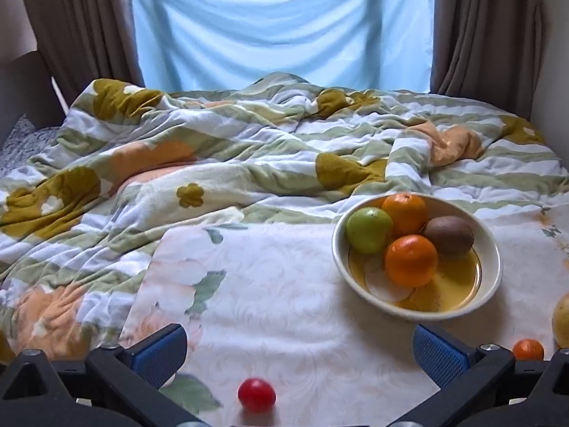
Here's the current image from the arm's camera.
Please report the distance between the lens and the striped quilt at 44,261.
A) 0.688 meters
B) 0.313 meters
A
Grasp planning: width of the green fruit at 368,228?
A) 0.051 meters
B) 0.010 meters
C) 0.018 meters
D) 0.030 meters
A
